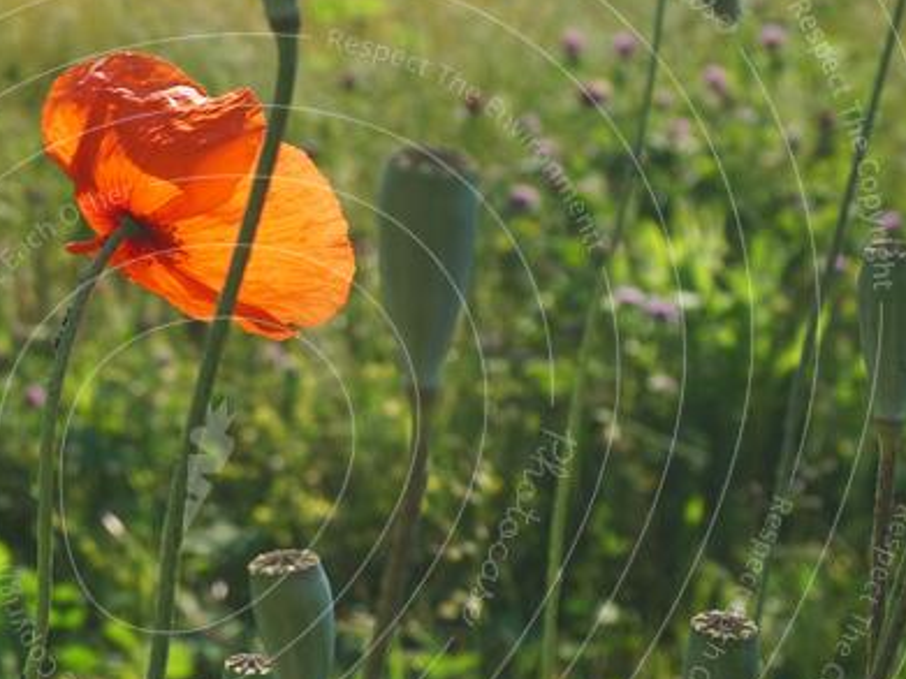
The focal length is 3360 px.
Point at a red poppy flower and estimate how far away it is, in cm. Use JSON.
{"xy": [195, 193], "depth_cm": 34.7}
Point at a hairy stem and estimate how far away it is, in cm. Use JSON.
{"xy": [165, 624], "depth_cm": 31.5}
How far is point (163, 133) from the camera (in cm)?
34.5
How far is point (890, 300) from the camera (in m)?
0.325
